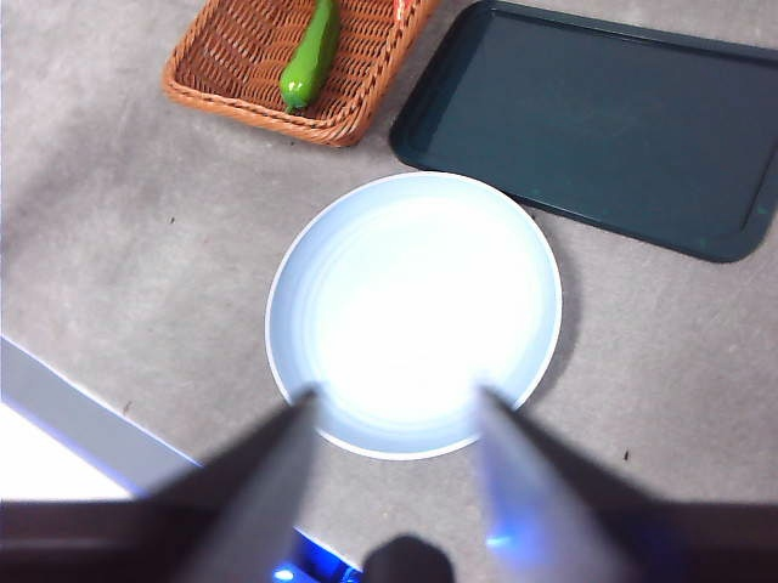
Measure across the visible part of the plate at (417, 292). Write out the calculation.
Real size ≈ 16.9 cm
Edges: (316, 216), (484, 384)
Size in the image = √((484 - 316)² + (384 - 216)²) = 238 px
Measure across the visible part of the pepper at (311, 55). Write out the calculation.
Real size ≈ 2.8 cm
Edges: (297, 49), (330, 65)
Size in the image = √((330 - 297)² + (65 - 49)²) = 37 px
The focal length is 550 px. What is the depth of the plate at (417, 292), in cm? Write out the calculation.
Distance from the camera = focal length · real size / size in the image = 550 · 16.9 / 238 = 39.1 cm
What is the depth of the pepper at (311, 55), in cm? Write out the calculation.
Distance from the camera = focal length · real size / size in the image = 550 · 2.8 / 37 = 41.6 cm
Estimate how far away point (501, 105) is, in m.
0.420
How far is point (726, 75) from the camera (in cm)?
38.0
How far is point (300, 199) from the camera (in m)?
0.439
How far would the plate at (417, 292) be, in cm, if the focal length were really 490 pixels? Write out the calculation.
Distance from the camera = focal length · real size / size in the image = 490 · 16.9 / 238 = 34.8 cm
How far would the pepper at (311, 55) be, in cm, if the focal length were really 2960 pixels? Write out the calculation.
Distance from the camera = focal length · real size / size in the image = 2960 · 2.8 / 37 = 224.0 cm
